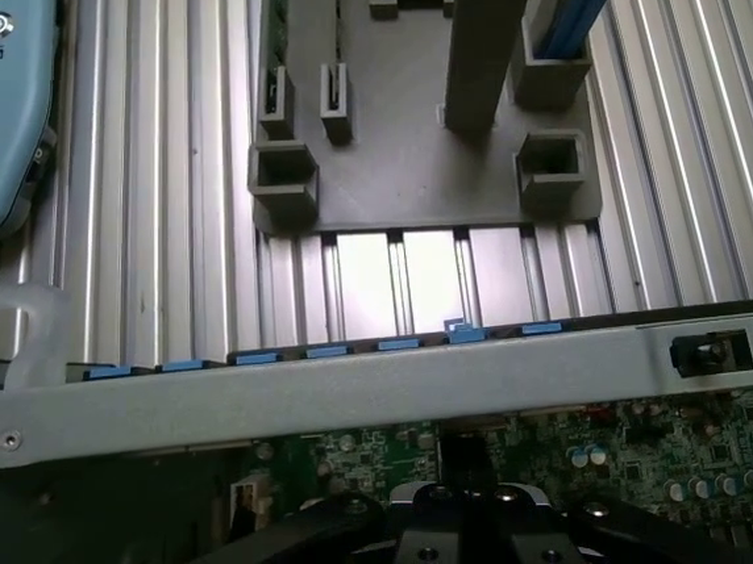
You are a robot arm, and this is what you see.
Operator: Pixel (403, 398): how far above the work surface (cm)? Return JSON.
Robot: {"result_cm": 17.5}
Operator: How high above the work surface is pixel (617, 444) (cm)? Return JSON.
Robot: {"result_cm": 2.3}
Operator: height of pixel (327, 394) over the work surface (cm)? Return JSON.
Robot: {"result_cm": 17.5}
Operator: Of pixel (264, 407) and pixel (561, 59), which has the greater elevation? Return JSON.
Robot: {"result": "pixel (264, 407)"}
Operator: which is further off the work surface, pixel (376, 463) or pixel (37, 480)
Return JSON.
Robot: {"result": "pixel (37, 480)"}
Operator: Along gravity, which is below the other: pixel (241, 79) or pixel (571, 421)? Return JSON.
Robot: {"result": "pixel (241, 79)"}
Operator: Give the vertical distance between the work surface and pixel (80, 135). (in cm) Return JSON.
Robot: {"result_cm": 0.0}
